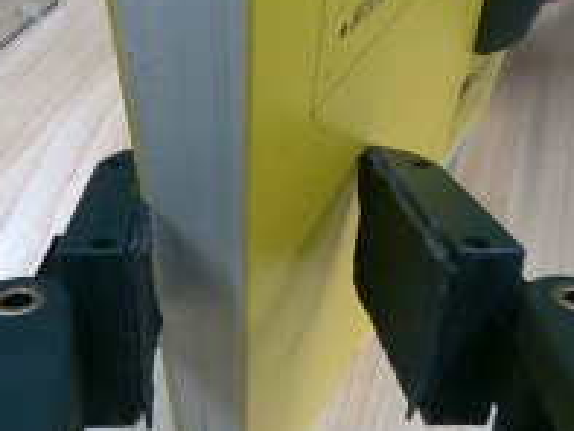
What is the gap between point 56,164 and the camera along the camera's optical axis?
0.24 m

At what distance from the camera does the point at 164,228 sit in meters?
0.08

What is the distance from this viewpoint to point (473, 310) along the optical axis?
0.260ft

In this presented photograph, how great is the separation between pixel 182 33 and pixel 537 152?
0.718 feet

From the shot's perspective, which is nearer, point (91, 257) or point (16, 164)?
point (91, 257)

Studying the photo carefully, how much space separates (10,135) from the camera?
246 mm

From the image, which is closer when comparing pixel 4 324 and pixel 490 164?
pixel 4 324

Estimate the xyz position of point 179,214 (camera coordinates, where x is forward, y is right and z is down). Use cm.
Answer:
(8.0, -1.4, 0.0)

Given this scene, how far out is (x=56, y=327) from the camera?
0.07 m

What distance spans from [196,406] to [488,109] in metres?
0.21

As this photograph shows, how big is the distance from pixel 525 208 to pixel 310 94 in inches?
6.92

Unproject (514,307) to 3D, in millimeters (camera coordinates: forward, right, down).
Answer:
(80, 27, 11)

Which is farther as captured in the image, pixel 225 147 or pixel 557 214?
pixel 557 214

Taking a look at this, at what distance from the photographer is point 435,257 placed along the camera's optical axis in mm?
79

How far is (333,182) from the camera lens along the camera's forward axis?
98 mm

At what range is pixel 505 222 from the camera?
0.23 m

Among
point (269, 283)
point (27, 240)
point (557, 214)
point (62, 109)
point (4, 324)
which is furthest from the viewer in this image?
point (62, 109)

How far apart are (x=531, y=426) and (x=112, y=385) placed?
0.167 ft

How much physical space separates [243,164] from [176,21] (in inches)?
0.67

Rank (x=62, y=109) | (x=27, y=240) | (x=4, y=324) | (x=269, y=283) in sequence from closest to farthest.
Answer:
(x=4, y=324)
(x=269, y=283)
(x=27, y=240)
(x=62, y=109)

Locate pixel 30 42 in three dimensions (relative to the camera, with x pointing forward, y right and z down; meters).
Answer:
(0.294, -0.124, -0.084)

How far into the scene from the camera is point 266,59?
0.211ft
